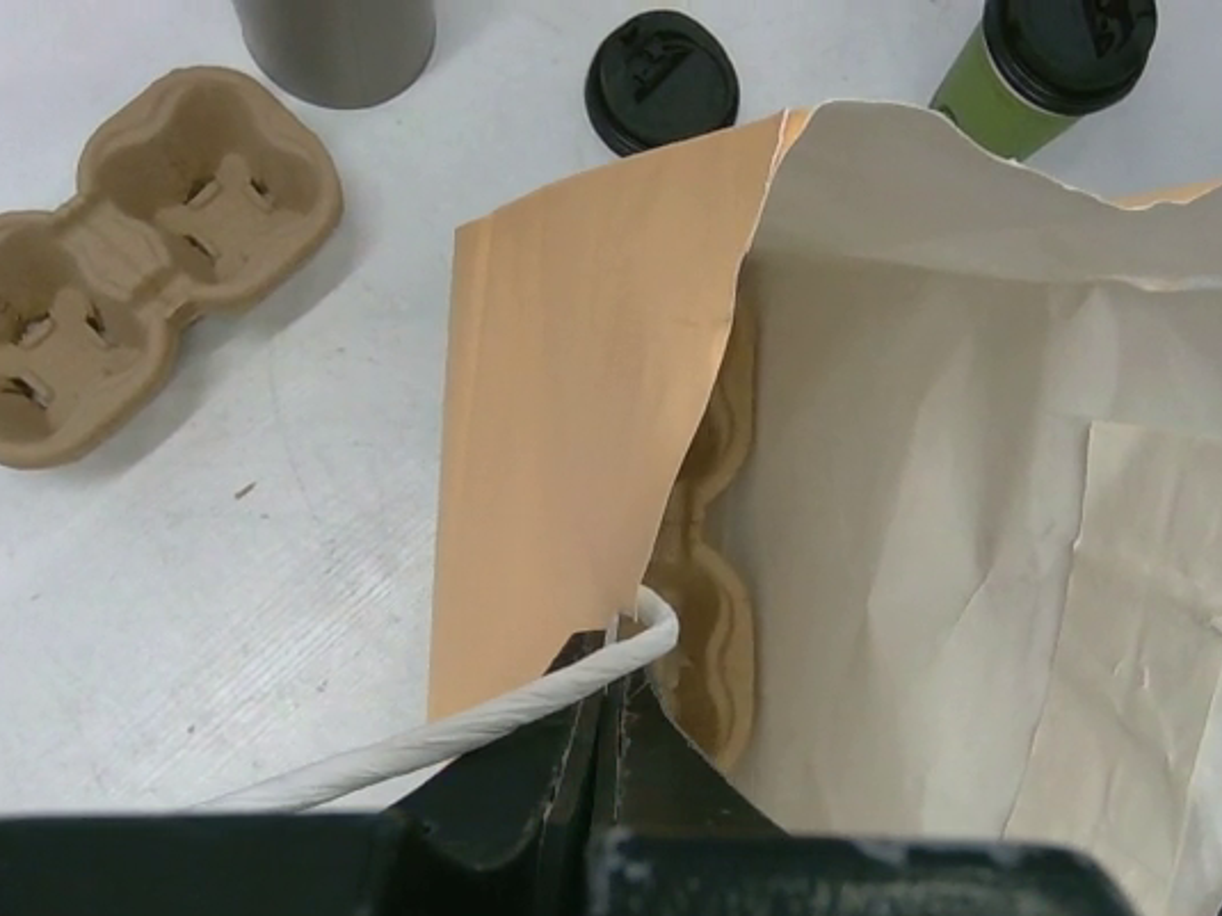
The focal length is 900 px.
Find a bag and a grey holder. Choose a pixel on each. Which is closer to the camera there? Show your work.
Bag: pixel (1033, 515), depth ≈ 22.1 cm
Grey holder: pixel (332, 51), depth ≈ 45.1 cm
Compare the depths: 22.1 < 45.1
Answer: bag
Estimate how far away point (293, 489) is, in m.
0.469
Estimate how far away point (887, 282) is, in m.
0.222
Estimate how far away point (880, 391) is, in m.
0.241
